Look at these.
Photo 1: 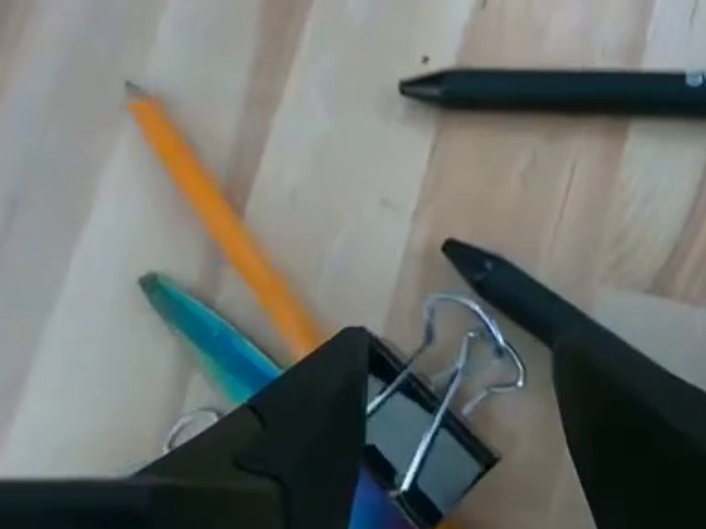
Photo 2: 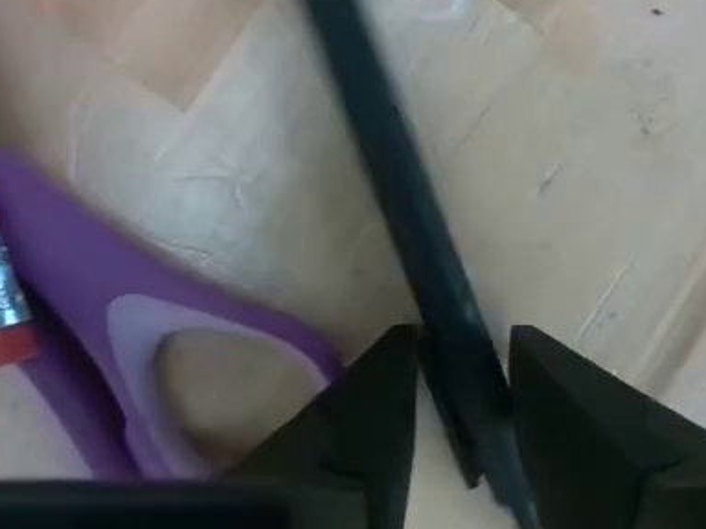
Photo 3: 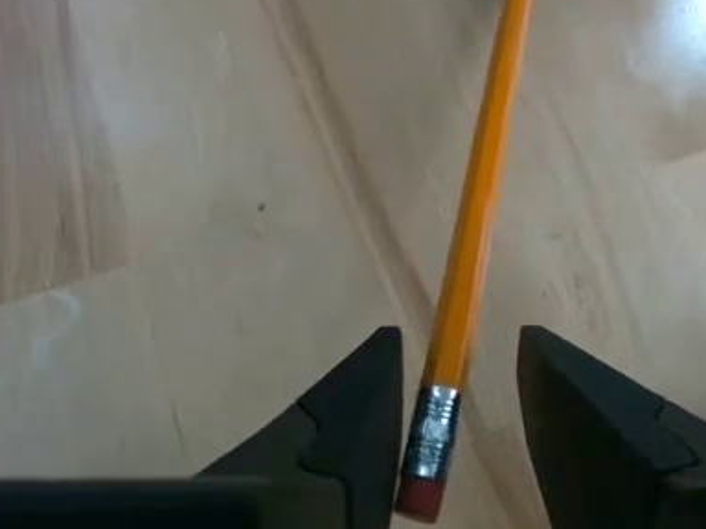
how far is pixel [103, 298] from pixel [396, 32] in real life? 10.5 centimeters
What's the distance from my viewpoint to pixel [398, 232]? 15.2 centimeters
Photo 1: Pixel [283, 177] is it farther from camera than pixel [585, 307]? Yes
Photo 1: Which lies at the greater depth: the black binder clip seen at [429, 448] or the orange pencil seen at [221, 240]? The orange pencil
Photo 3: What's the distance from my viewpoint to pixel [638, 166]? 16.2 centimeters
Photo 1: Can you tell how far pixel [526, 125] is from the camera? 13.7 centimeters
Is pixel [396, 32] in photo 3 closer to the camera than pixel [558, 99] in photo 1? No
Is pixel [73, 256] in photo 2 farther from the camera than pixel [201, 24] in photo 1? No
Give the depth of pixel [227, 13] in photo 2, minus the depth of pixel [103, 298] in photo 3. -4.3 centimeters
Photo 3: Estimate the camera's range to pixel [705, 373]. 14.5 centimeters
